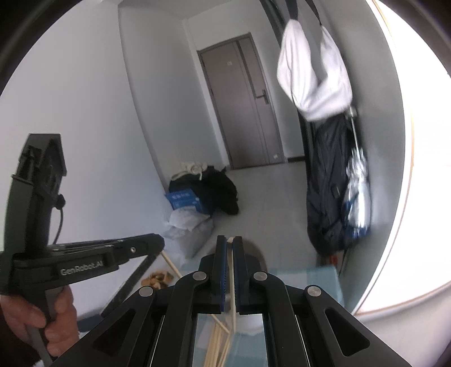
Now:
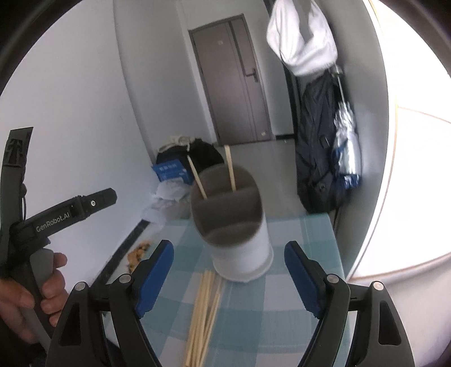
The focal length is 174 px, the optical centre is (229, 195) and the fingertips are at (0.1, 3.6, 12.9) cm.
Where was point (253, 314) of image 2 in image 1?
[257, 360]
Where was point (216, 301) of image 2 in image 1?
[226, 348]
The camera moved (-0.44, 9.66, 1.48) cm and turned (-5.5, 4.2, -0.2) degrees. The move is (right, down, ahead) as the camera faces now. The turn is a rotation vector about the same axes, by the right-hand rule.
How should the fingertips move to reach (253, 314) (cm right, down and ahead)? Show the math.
In image 1: (257, 360)
Lens distortion: too large to triangulate
Depth ~ 22.5 cm
Right of the camera ~ 3.7 cm
Down from the camera ~ 18.4 cm
From the fingertips = (right, down, depth) - fingertips = (3.7, 18.4, 22.5) - (0.1, 3.6, 12.9) = (3.6, 14.8, 9.6) cm
If I closed now, would that point be between the fingertips? no
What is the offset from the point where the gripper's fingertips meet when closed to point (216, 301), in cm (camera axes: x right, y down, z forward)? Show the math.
In image 1: (226, 348)
Lens distortion: too large to triangulate
Depth ~ 25.7 cm
Right of the camera ~ -2.2 cm
Down from the camera ~ 18.0 cm
From the fingertips = (right, down, depth) - fingertips = (-2.2, 18.0, 25.7) - (0.1, 3.6, 12.9) = (-2.3, 14.4, 12.8) cm
If I closed now, would that point be between the fingertips? no
